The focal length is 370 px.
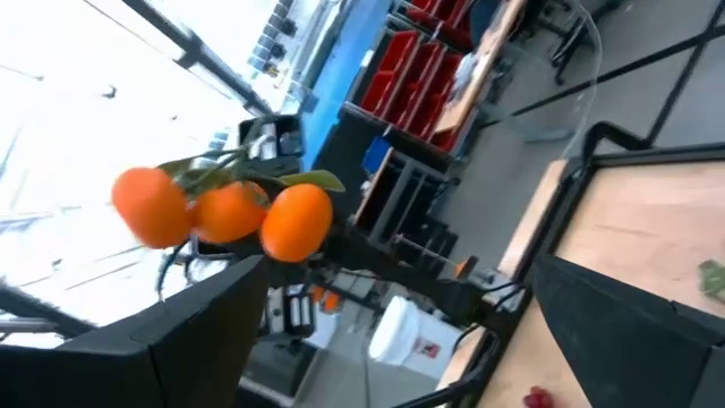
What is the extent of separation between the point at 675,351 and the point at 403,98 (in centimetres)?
466.7

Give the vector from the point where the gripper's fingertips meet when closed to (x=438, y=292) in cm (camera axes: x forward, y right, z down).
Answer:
(60.9, 13.6, 15.1)

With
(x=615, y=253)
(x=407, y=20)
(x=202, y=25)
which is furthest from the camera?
(x=407, y=20)

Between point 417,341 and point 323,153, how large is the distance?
2990mm

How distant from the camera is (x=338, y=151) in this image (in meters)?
4.737

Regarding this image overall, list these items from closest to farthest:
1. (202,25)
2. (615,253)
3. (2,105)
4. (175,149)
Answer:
(615,253)
(2,105)
(202,25)
(175,149)

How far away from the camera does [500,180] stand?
3.366 metres

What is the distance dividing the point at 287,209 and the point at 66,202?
11.301ft

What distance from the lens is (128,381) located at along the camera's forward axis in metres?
0.053

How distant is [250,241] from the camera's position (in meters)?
0.215

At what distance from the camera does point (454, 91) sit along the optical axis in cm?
291.9

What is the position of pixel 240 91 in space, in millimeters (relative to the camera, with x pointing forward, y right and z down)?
(2790, -944, -882)

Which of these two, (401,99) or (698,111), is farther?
(401,99)

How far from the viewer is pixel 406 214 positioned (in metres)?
4.357

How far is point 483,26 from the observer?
305.2 centimetres

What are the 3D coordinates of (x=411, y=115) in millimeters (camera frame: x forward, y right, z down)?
(4419, 576, -1104)

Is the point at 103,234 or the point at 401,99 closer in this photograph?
the point at 103,234

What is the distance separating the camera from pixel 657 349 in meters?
0.066

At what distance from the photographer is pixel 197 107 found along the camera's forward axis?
3801 millimetres

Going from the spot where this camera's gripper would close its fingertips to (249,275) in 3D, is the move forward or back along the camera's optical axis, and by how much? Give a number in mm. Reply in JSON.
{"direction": "back", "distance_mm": 17}

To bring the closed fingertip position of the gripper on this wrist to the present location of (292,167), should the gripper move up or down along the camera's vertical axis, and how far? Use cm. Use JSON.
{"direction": "up", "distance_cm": 4.9}

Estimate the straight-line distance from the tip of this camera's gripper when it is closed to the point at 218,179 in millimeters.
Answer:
131

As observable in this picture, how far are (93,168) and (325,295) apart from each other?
2.117m

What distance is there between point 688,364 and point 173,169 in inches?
8.37

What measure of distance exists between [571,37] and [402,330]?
8.637 ft

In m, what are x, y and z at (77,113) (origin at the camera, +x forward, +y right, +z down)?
(2.522, -1.996, -0.645)

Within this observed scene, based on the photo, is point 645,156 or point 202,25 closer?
point 645,156
